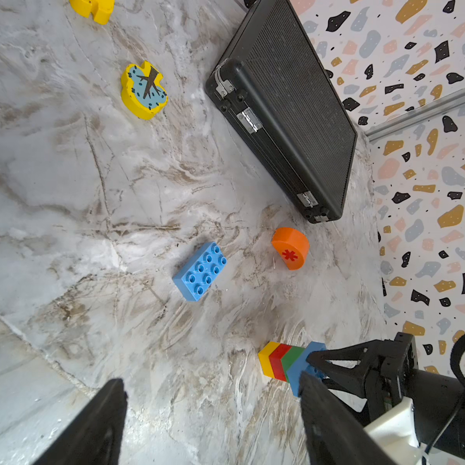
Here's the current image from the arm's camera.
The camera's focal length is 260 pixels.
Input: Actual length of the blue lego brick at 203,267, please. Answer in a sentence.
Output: Measured end to end, the blue lego brick at 203,267 is approximately 6.4 cm.
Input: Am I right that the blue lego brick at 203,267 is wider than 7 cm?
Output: No
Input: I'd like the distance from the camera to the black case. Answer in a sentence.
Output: Looking through the camera, the black case is about 34.4 cm away.
